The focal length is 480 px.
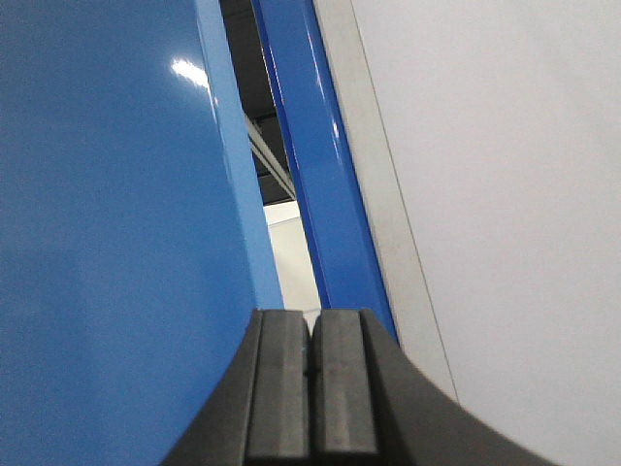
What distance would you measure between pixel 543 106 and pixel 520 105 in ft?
0.054

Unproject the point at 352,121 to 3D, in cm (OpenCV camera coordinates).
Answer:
(3.7, -8.3, 41.8)

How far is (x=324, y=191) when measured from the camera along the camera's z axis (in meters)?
0.417

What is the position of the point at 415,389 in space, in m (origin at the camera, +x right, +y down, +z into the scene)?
(0.017, 0.027, 0.076)

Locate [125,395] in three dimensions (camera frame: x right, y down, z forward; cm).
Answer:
(-8.0, 7.8, 21.0)

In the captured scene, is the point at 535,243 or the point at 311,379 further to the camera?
the point at 535,243

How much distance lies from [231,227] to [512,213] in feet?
0.694

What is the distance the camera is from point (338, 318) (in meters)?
0.098

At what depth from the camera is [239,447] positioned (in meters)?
0.065

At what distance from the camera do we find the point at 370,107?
16.44 inches

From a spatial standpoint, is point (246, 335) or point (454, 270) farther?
point (454, 270)

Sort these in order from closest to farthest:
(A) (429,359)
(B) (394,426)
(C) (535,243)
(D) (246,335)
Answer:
(B) (394,426) → (D) (246,335) → (C) (535,243) → (A) (429,359)

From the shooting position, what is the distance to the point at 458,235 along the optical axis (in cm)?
34.1

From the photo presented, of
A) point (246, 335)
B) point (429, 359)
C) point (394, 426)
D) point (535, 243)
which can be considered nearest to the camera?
point (394, 426)

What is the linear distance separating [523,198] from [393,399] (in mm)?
296

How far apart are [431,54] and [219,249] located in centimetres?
25.4

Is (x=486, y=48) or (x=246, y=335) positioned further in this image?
(x=486, y=48)

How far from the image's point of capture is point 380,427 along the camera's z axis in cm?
7.1

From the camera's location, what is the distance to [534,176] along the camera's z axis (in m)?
0.332

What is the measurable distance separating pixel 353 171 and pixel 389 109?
0.060 meters

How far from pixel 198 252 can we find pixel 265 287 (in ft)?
0.112

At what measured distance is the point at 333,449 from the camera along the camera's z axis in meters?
0.069

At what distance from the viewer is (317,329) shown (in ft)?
0.313
